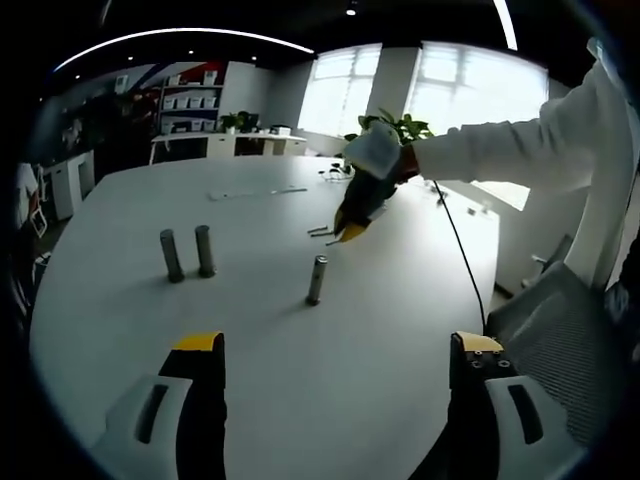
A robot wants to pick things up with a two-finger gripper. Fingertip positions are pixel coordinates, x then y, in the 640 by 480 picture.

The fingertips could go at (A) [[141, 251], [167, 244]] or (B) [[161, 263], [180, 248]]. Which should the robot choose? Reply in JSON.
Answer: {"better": "B", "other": "misses"}

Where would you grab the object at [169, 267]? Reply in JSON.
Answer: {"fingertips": [[156, 259], [185, 251]]}

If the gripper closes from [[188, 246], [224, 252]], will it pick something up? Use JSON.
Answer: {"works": true}

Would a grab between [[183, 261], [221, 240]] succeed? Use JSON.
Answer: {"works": true}

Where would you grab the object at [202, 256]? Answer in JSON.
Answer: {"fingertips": [[189, 253], [220, 248]]}

